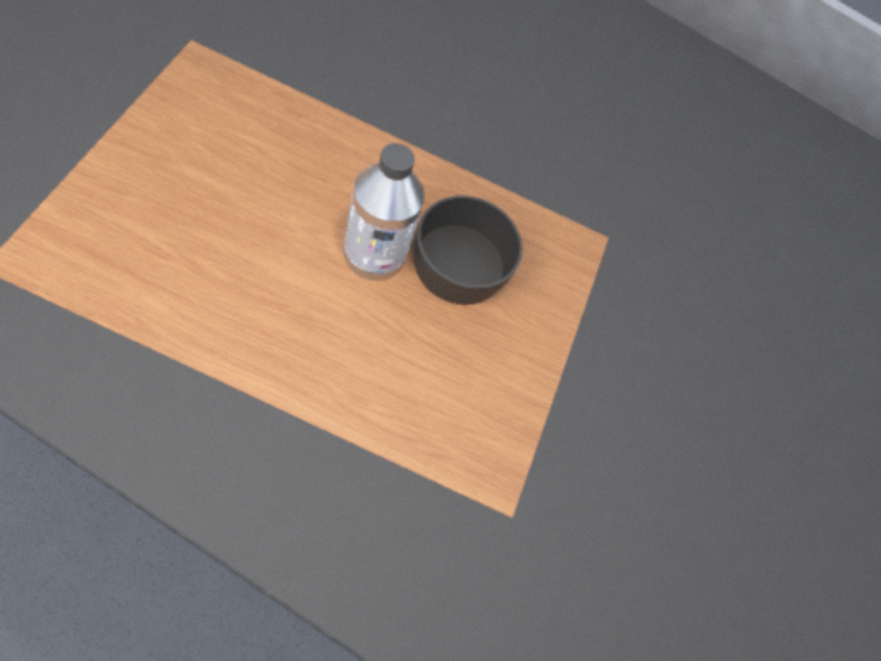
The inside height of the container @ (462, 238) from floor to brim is 4.5 cm.
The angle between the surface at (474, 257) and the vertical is 90°.
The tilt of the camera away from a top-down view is 29°.
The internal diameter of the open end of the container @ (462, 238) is 10.6 cm.
